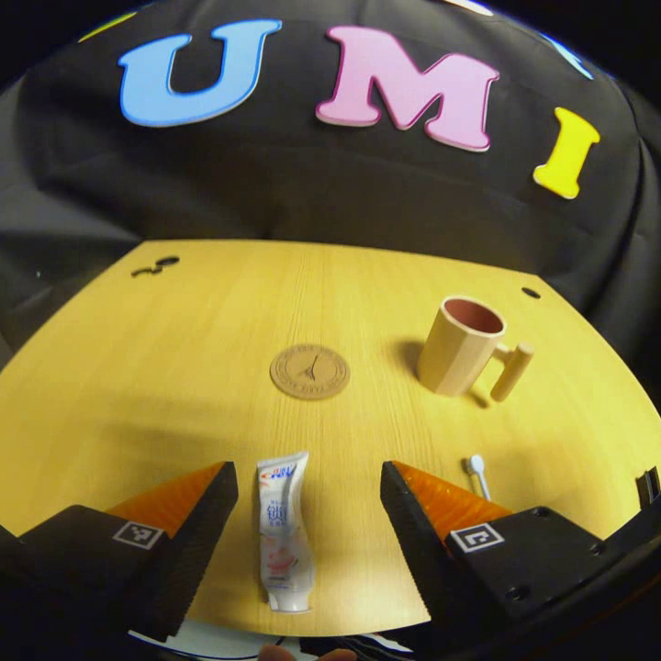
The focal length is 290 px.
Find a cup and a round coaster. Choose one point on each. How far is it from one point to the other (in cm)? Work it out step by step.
Cup: at (464, 346), depth ≈ 27.1 cm
Round coaster: at (309, 371), depth ≈ 34.7 cm
Offset across the image ≈ 16.2 cm
Depth offset = 34.7 − 27.1 = 7.6 cm
Straight-line distance = √(offset across the image² + depth offset²) = √(16.2² + 7.6²) = 17.9 cm
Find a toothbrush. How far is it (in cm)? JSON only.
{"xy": [478, 470], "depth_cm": 22.9}
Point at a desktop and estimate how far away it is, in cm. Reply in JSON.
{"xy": [140, 385], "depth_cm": 29.4}
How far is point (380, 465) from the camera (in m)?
0.250
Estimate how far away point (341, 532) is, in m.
0.194
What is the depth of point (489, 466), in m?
0.247
